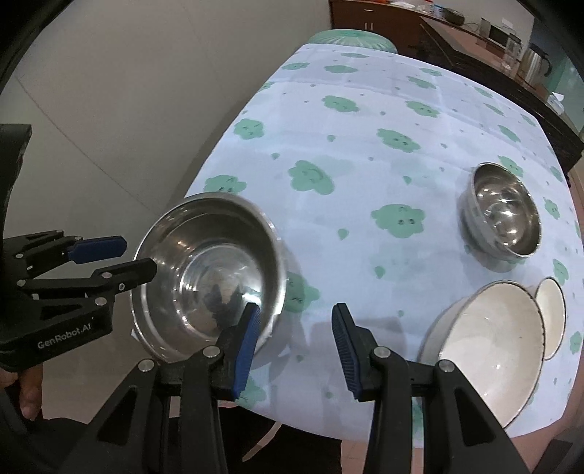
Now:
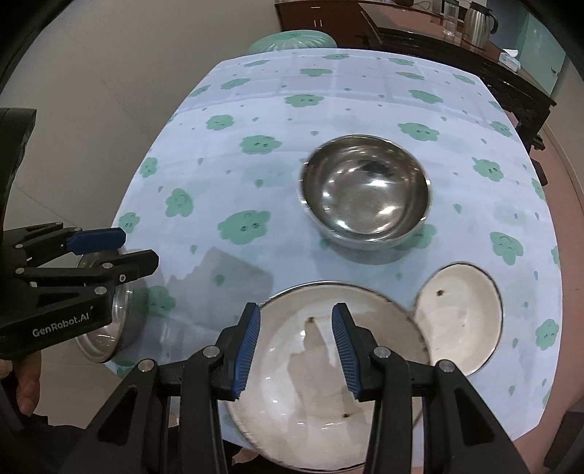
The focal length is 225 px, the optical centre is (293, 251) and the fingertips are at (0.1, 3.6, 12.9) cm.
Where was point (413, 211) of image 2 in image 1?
[532, 238]
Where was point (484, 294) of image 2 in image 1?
[555, 303]
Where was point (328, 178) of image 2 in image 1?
[480, 194]
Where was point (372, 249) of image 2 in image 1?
[501, 259]
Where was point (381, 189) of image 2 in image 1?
[509, 214]
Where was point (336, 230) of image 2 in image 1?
[492, 240]
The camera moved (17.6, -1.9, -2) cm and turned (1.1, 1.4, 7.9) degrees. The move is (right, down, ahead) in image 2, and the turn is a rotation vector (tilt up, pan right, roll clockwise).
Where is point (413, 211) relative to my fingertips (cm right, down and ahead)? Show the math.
In image 1: (532, 238)
Lens distortion: too large to triangulate
Depth by eye: about 18.3 cm
Right of the camera: about 10.9 cm
Down from the camera: about -3.6 cm
From the fingertips = (right, down, depth) - fingertips = (10.9, -3.6, 18.3) - (0.1, 3.6, 12.9) = (10.8, -7.2, 5.4) cm
Between the fingers? no
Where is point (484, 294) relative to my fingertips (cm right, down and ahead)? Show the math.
In image 1: (555, 303)
Lens distortion: too large to triangulate
Depth by eye: about 17.3 cm
Right of the camera: about 20.6 cm
Down from the camera: about 4.7 cm
From the fingertips = (right, down, depth) - fingertips = (20.6, 4.7, 17.3) - (0.1, 3.6, 12.9) = (20.5, 1.1, 4.4) cm
Between the fingers? no
